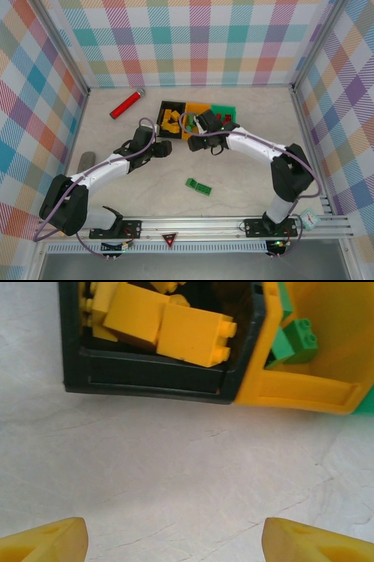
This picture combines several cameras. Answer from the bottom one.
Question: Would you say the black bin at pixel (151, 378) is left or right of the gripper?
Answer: left

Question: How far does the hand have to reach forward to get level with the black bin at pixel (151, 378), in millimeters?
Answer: 100

